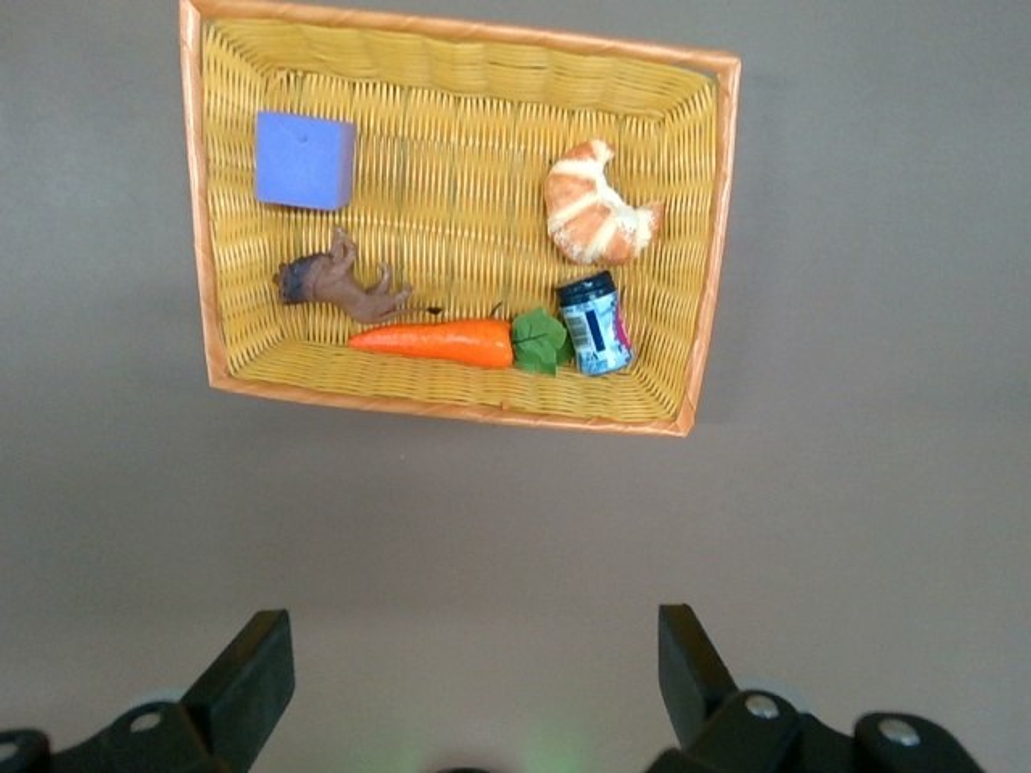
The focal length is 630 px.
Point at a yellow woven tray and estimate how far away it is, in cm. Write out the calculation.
Location: (463, 108)
Opposite edges: (192, 193), (723, 246)
Size in the image = √((723 - 192)² + (246 - 193)²) = 534 px
True size ≈ 39.3 cm
Distance from the camera = focal length × true size / size in the image = 630 × 39.3 / 534 = 46.4 cm
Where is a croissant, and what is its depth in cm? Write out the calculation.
Location: (596, 229)
Opposite edges: (555, 165), (636, 255)
Size in the image = √((636 - 555)² + (255 - 165)²) = 121 px
True size ≈ 9.4 cm
Distance from the camera = focal length × true size / size in the image = 630 × 9.4 / 121 = 48.9 cm
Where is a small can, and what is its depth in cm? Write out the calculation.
Location: (588, 301)
Opposite edges: (583, 278), (610, 371)
Size in the image = √((610 - 583)² + (371 - 278)²) = 97 px
True size ≈ 7.7 cm
Distance from the camera = focal length × true size / size in the image = 630 × 7.7 / 97 = 50.0 cm
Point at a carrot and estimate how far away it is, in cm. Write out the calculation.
Location: (474, 342)
Opposite edges: (348, 343), (511, 343)
Size in the image = 511 - 348 = 163 px
True size ≈ 14.0 cm
Distance from the camera = focal length × true size / size in the image = 630 × 14.0 / 163 = 54.1 cm
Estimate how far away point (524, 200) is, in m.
0.515
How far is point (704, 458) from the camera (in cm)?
57.5
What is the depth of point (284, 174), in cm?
45.1
